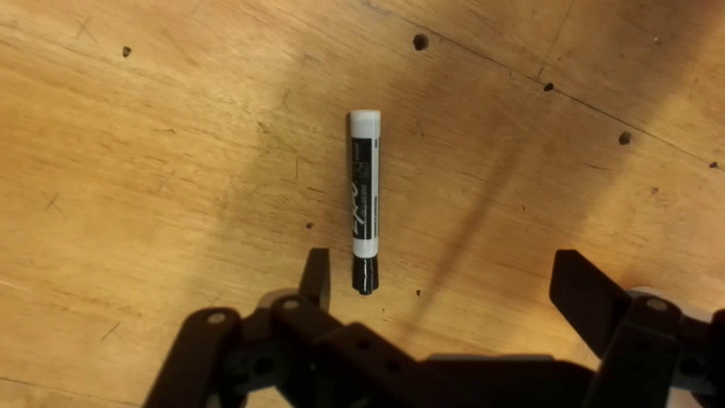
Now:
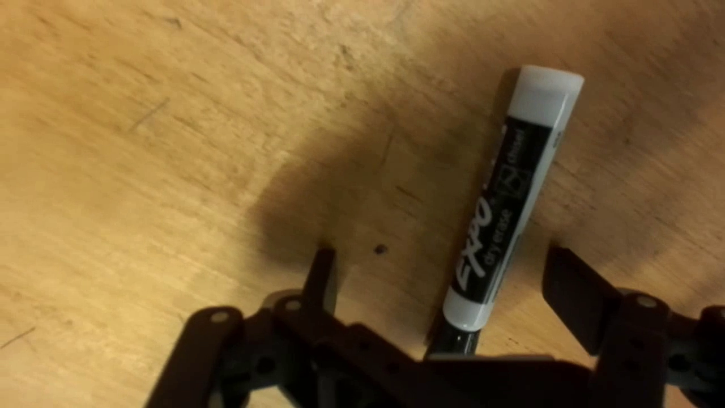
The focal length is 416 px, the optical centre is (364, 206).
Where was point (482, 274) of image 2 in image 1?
[362, 222]
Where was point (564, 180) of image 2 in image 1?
[397, 162]
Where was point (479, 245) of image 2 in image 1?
[356, 207]
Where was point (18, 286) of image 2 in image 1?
[107, 297]
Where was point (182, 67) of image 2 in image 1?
[179, 152]
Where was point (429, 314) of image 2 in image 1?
[348, 257]
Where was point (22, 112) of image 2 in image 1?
[98, 195]
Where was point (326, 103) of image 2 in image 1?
[258, 153]
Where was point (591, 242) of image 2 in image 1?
[425, 193]
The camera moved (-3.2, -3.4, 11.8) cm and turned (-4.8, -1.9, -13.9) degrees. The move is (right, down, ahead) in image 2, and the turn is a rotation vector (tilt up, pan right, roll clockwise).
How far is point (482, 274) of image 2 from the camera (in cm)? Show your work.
Same point in image 1: (362, 222)
Lens distortion: small
Corrected for the turn = (362, 222) rotated by (4.8, 1.9, 13.9) degrees = (376, 188)
Disparity in x = 376 - 482 = -106 px
Pixels from centre = 376 - 364 = 12 px
Depth = (focal length * move right - pixels from centre * move ahead) / disparity = (416 * (-3.2) - 12 * 11.8) / (-106) = (-1331.2 - 141.6) / (-106) = -1472.8 / (-106) = 13.9 cm
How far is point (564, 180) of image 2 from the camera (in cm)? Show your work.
Same point in image 1: (397, 162)
Lens distortion: small
Corrected for the turn = (397, 162) rotated by (4.8, 1.9, 13.9) degrees = (425, 138)
Disparity in x = 425 - 564 = -139 px
Pixels from centre = 425 - 364 = 61 px
Depth = (focal length * move right - pixels from centre * move ahead) / disparity = (416 * (-3.2) - 61 * 11.8) / (-139) = (-1331.2 - 719.8) / (-139) = -2051 / (-139) = 14.8 cm
